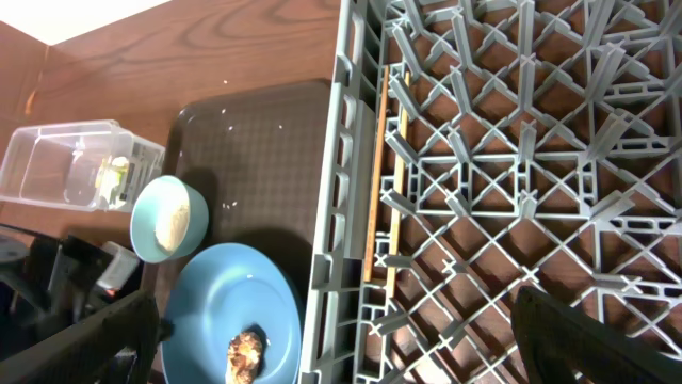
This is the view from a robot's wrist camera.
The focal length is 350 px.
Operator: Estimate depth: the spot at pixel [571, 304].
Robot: The depth of the spot at pixel [571, 304] is 27.9 centimeters.
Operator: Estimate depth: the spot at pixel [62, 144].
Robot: The depth of the spot at pixel [62, 144] is 67.0 centimeters.
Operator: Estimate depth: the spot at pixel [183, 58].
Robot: The depth of the spot at pixel [183, 58] is 61.0 centimeters.
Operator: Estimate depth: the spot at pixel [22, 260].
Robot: The depth of the spot at pixel [22, 260] is 29.1 centimeters.
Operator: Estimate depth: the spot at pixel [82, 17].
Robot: The depth of the spot at pixel [82, 17] is 75.9 centimeters.
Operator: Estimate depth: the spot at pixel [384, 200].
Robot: The depth of the spot at pixel [384, 200] is 29.4 centimeters.
